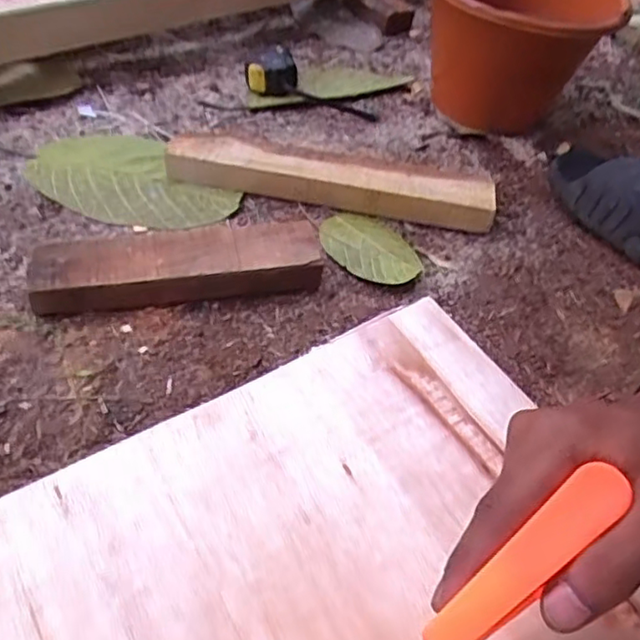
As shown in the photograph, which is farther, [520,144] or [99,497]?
[520,144]

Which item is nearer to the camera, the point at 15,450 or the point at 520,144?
the point at 15,450

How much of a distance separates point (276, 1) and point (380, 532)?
0.85 meters

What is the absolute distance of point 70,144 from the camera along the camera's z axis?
2.320ft

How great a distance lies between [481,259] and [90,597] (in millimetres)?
478

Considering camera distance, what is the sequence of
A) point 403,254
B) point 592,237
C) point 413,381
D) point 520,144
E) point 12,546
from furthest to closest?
point 520,144
point 592,237
point 403,254
point 413,381
point 12,546

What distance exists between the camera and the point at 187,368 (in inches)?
21.16

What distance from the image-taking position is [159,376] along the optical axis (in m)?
0.53

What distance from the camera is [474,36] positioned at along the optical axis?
2.534 feet

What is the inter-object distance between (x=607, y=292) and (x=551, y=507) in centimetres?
45.8

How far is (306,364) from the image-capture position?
47.1 cm

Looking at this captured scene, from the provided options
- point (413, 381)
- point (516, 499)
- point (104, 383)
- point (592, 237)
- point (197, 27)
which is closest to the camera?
point (516, 499)

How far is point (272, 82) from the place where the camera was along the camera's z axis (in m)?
0.82

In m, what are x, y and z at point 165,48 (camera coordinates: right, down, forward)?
(-0.224, -0.394, 0.902)

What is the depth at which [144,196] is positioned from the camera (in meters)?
0.66

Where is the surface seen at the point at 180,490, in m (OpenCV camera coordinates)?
(-0.087, 0.107, 0.400)

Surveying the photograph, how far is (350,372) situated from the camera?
0.47 m

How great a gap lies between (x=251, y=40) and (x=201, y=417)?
2.527ft

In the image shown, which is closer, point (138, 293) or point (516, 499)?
point (516, 499)

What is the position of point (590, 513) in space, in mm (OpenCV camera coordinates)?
(106, 76, 246)

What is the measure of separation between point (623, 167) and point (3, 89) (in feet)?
2.43

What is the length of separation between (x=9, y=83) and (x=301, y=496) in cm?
65.2

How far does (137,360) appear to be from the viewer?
53.4 centimetres
